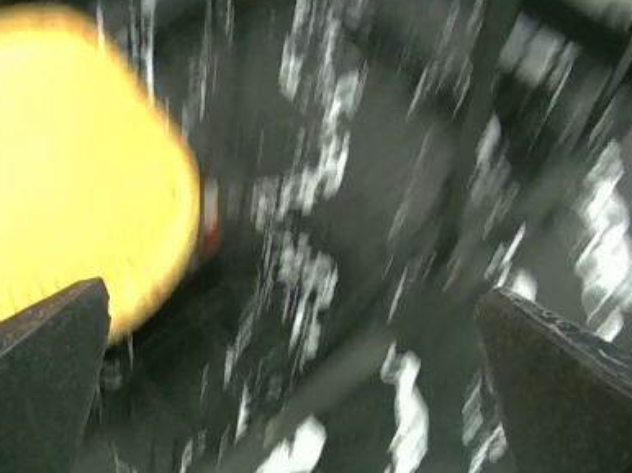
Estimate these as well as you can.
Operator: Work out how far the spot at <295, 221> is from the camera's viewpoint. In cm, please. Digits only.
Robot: 34.3
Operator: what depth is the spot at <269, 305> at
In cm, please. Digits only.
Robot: 32.1
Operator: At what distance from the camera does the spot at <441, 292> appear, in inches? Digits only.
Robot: 12.8
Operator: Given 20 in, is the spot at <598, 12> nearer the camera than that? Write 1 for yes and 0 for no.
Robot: 1
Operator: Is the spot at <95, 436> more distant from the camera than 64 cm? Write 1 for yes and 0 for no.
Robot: 0
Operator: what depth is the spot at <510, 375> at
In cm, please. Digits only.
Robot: 13.2
